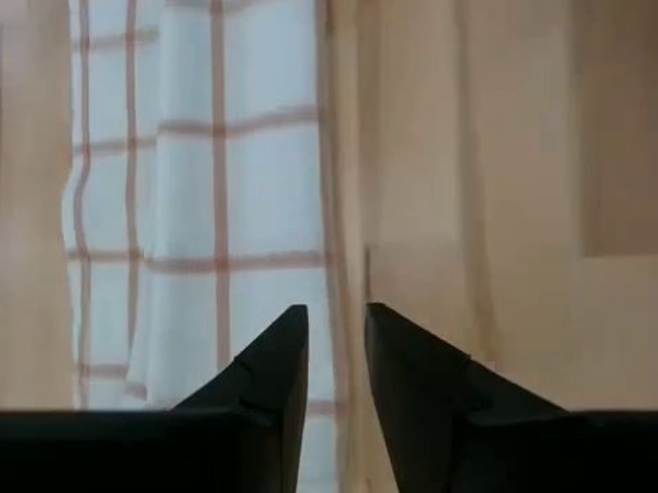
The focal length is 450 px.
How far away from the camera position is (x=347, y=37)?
0.194 m

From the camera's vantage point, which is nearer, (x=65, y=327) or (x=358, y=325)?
(x=358, y=325)

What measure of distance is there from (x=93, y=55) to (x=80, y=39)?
0.016 m

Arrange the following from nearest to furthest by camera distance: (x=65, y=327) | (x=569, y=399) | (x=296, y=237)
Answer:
(x=569, y=399)
(x=296, y=237)
(x=65, y=327)

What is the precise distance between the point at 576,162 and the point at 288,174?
4.48 inches

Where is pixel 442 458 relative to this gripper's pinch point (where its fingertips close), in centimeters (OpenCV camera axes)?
(1.3, 1.0, -4.5)

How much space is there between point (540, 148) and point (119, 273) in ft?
0.685

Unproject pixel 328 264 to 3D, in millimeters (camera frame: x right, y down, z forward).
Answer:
(-1, 8, 196)

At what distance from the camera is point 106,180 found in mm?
238

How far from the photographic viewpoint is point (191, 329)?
219 mm

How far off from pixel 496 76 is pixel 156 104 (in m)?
0.165

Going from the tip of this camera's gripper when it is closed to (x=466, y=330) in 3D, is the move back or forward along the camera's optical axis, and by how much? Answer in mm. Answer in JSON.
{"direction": "forward", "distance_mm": 66}

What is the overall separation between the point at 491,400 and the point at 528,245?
0.120 m

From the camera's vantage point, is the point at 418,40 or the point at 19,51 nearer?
the point at 418,40

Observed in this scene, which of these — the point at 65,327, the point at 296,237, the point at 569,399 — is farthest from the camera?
the point at 65,327

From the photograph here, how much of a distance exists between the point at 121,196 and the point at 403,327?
0.646 feet

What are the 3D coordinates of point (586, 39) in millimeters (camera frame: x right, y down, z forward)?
(92, -74, 164)

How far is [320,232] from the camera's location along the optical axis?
0.647 feet

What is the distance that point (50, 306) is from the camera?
25.4 centimetres

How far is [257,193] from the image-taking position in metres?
0.208

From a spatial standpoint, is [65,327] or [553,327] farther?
[65,327]

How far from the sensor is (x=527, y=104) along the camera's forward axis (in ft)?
0.558

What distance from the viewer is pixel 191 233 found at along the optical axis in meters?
0.220

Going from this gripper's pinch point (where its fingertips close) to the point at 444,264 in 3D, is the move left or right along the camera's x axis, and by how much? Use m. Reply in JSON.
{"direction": "right", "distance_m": 0.042}

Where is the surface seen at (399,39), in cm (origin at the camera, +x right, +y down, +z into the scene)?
(2.9, -8.6, 18.6)

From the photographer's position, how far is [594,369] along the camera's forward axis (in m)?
0.162

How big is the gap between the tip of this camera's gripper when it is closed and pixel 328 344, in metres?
0.088
